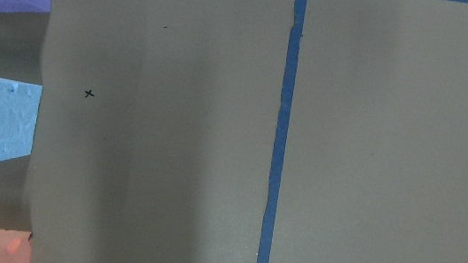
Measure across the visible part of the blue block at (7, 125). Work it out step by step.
Physical span: about 6.2 cm
Edge pixels: (7, 79), (7, 160)
Span in the image = 160 - 79 = 81 px
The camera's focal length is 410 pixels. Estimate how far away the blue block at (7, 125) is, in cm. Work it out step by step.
Depth = focal length * physical span / span in the image = 410 * 6.2 / 81 = 31.4 cm
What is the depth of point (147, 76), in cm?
34.5
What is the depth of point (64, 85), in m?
0.345
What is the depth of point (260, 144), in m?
0.349
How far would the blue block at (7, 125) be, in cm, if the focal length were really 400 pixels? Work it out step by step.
Depth = focal length * physical span / span in the image = 400 * 6.2 / 81 = 30.6 cm
